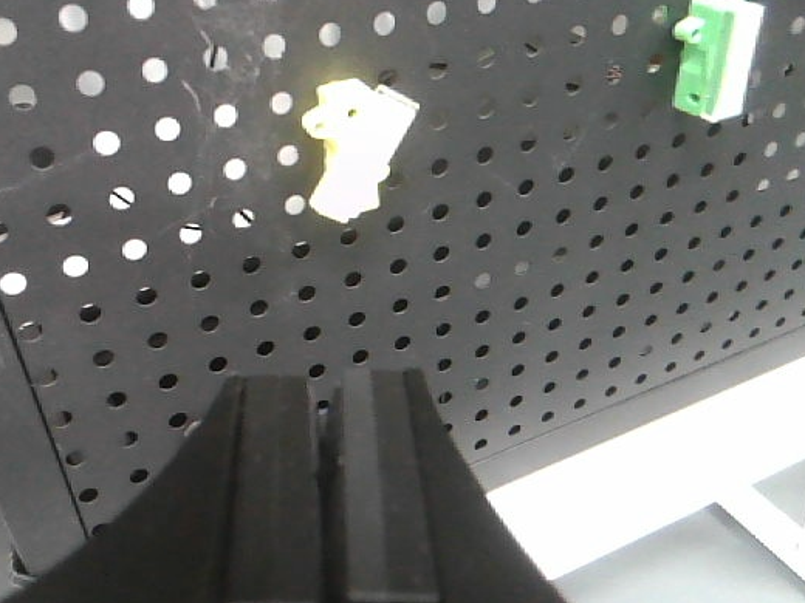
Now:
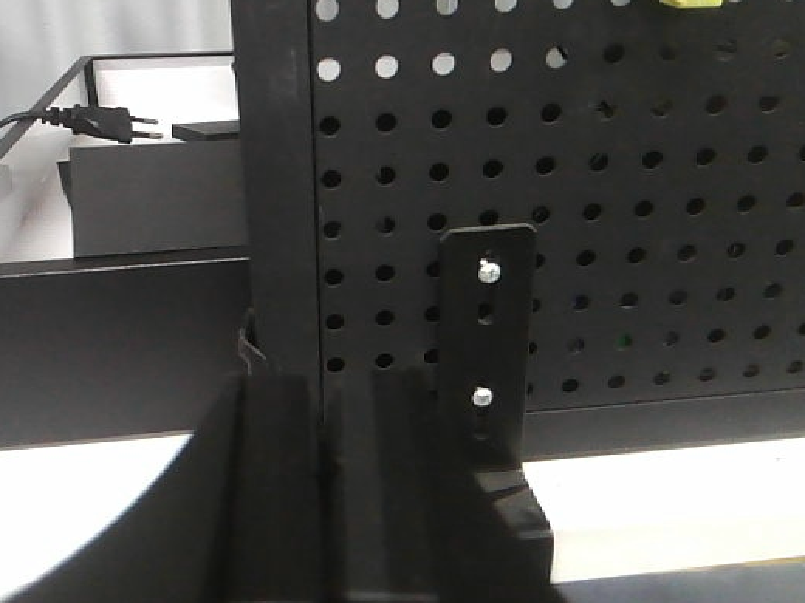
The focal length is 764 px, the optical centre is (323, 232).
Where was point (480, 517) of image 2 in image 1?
on the gripper
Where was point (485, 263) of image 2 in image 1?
hidden
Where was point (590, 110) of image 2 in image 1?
[293, 295]
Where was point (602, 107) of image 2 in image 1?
[303, 292]
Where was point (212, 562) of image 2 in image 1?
on the gripper
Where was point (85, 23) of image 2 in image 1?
out of view
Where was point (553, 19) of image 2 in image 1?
[239, 236]
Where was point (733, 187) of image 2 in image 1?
[428, 321]
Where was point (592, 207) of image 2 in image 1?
[316, 366]
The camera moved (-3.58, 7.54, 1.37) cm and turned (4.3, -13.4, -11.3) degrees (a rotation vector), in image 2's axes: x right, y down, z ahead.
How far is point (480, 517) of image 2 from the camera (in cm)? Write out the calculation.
In image 1: it moves with the camera, so can't triangulate
Estimated depth ≈ 7.6 cm
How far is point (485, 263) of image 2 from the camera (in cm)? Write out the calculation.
In image 1: hidden, so can't triangulate
Estimated depth ≈ 23.1 cm
